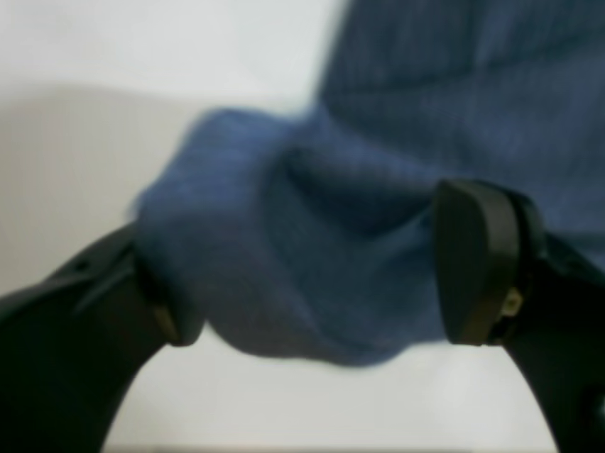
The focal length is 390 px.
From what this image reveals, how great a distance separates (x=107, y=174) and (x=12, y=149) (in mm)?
39

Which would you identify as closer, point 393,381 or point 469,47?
point 469,47

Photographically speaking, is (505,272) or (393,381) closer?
(505,272)

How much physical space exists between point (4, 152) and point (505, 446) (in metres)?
0.270

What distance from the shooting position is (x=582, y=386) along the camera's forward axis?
0.210 feet

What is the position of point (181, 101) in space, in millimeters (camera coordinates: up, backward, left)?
(49, -155, 47)

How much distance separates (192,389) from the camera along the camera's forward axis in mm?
194

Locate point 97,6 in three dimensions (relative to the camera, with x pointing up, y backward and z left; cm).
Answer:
(8.1, -14.9, 7.5)

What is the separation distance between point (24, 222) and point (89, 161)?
0.042m

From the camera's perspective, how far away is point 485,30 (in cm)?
12.7

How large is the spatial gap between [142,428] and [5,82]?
0.550 ft

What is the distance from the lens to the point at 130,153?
0.163 m

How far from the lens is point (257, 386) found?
7.52 inches

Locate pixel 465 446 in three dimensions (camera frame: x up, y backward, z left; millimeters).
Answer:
(-115, -192, -85)

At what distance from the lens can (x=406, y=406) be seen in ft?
0.617

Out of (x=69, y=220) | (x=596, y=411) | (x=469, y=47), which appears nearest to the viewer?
(x=596, y=411)

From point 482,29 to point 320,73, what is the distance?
59 mm

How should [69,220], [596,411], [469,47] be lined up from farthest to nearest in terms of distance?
[69,220]
[469,47]
[596,411]

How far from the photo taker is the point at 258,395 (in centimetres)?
19.2

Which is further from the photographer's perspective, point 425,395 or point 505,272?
point 425,395

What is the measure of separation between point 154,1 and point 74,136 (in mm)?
62

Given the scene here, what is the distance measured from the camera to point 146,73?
0.154 meters

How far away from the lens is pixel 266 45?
14.7 centimetres
